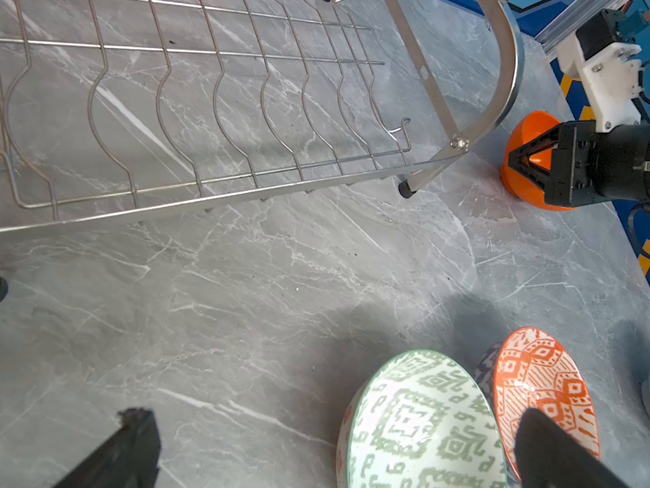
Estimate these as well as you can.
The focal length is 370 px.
**In the approach direction, what's the distance between the fingertips and the orange-patterned bowl near (527, 373)?
(A) 46.1 centimeters (B) 75.9 centimeters (C) 28.0 centimeters (D) 17.0 centimeters**
(D)

**In the approach direction, what's the distance between the fingertips and the dish rack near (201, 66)?
(A) 26.0 centimeters (B) 52.4 centimeters**
(A)

**Tell me the sideways distance I'd have to cover to line up with the orange-patterned bowl near (527, 373).
(A) 16.8 centimeters left (B) 16.8 centimeters right**
(B)

**Which way is the dish rack, left or right of the gripper jaws?
(A) left (B) right**
(A)

